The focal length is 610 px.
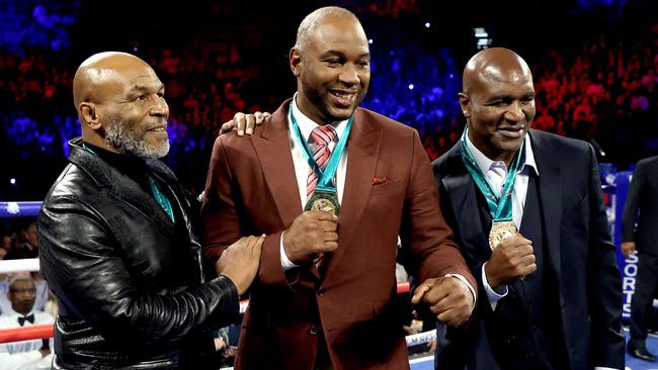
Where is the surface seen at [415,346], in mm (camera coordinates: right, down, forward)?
(606, 1131, 4309)

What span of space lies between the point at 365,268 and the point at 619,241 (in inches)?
163

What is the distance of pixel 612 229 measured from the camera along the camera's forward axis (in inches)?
197

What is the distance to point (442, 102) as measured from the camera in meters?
10.3

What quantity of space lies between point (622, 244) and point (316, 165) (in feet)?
11.5

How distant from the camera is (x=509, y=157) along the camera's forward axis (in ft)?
5.48

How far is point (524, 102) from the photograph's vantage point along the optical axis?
1.61 meters

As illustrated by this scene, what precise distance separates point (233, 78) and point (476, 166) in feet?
23.8

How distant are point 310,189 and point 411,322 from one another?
3173mm

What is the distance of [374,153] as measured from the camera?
1457mm

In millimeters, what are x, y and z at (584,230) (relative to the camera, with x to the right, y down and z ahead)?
(660, 119, 1589)

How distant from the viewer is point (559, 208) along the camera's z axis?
156cm

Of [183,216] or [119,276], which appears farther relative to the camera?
[183,216]

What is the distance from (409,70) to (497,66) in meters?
8.98

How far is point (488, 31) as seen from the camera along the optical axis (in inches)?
391

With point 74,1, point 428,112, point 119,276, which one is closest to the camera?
point 119,276

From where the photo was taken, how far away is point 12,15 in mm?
7664

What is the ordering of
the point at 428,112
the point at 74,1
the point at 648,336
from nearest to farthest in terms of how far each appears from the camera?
the point at 648,336, the point at 74,1, the point at 428,112

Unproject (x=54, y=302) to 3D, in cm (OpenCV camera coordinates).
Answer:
(-152, 65, 341)

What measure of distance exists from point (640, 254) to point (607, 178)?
961 millimetres

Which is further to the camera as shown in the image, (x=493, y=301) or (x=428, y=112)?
(x=428, y=112)

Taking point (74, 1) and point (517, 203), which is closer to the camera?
point (517, 203)

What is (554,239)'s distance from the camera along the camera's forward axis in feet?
5.06
